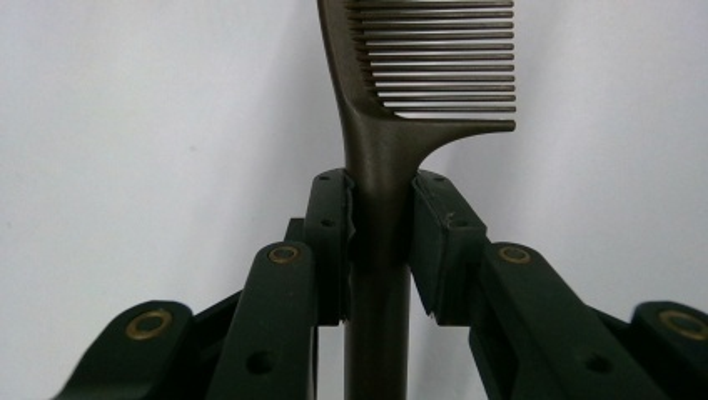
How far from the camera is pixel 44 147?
0.197 meters

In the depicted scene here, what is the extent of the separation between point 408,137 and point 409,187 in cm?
1.3

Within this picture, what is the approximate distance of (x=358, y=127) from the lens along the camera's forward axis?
90 mm

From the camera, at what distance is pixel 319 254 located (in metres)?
0.077

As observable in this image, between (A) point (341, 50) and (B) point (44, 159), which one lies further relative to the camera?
(B) point (44, 159)

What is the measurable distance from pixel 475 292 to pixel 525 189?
103mm

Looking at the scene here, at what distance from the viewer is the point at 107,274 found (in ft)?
0.607

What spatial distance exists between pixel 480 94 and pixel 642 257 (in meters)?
0.123

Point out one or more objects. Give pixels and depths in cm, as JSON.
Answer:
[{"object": "comb", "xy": [393, 107], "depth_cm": 9.1}]

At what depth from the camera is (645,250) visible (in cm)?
15.3

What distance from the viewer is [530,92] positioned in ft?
0.545

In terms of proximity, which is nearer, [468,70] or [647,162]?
[468,70]

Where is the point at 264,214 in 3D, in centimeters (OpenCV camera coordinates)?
(-4.4, 0.7, 17.7)

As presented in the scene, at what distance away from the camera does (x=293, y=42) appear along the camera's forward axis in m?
0.184

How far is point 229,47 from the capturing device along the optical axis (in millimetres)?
188

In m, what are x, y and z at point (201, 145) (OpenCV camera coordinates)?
(-0.078, -0.028, 0.185)
